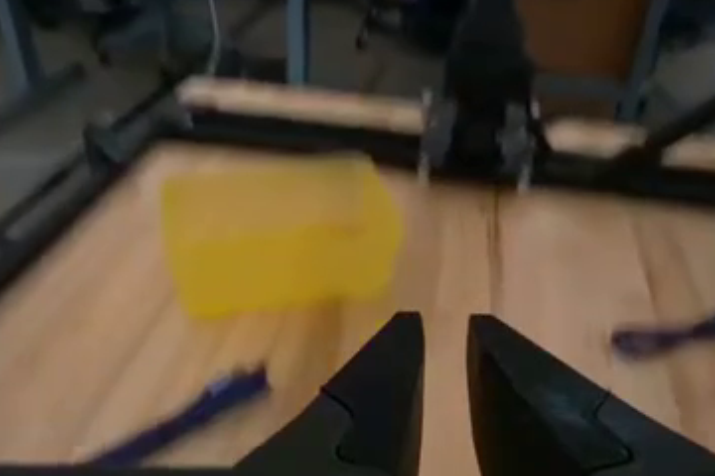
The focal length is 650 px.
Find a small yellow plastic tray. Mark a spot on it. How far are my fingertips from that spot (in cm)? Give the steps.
Where the fingertips would meet: at (455, 350), depth ≈ 11.0 cm
Small yellow plastic tray: at (261, 248), depth ≈ 48.7 cm
Ahead = object depth − fingertip depth = 48.7 − 11.0 = 37.7 cm
Right of the fingertips ≈ -11.2 cm
Down from the fingertips ≈ -1.1 cm
Distance = √(ahead² + right² + down²) = √(37.7² + (-11.2)² + (-1.1)²) = 39.3 cm
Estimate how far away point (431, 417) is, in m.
0.434
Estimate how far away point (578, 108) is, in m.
2.177
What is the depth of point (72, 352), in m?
0.463
